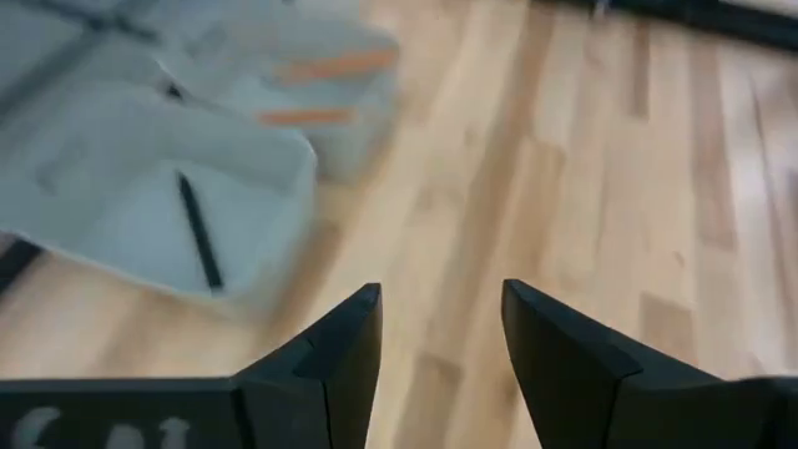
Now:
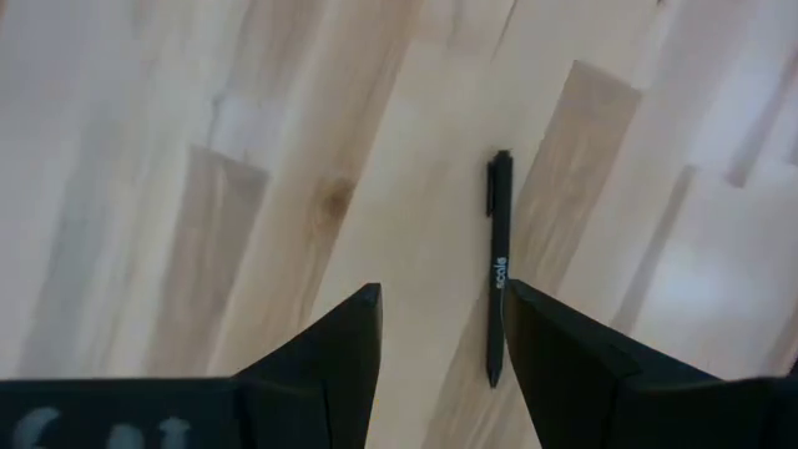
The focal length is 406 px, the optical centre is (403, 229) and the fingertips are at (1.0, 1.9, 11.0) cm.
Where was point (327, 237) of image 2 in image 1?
[506, 411]
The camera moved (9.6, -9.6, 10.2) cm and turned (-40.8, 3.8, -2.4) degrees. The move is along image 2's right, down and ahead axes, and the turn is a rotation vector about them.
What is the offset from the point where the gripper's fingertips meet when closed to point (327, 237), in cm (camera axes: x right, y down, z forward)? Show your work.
Same point in image 1: (506, 411)
Lens distortion: small
With the camera's turn undone = (506, 411) rotated by (40.8, -3.8, 2.4) degrees = (471, 111)
Disparity in x = 471 − 327 = 144 px
Pixels from centre = 471 − 403 = 68 px
Depth = (focal length × move right − pixels from centre × move ahead) ÷ disparity = (406 × 9.6 − 68 × 10.2) ÷ 144 = (3897.6 − 693.6) ÷ 144 = 3204 ÷ 144 = 22.2 cm
Right of the camera = (x − centre x) × depth ÷ focal length = (327 − 403) × 22.2 ÷ 406 = -4.2 cm
Down from the camera = (y − centre y) × depth ÷ focal length = (237 − 229) × 22.2 ÷ 406 = 0.4 cm
Offset = (right, down, depth) − fingertips = (-4.2, 0.4, 22.2) − (1.0, 1.9, 11.0) = (-5.2, -1.5, 11.2) cm
Would the fingertips close on that exact spot? no
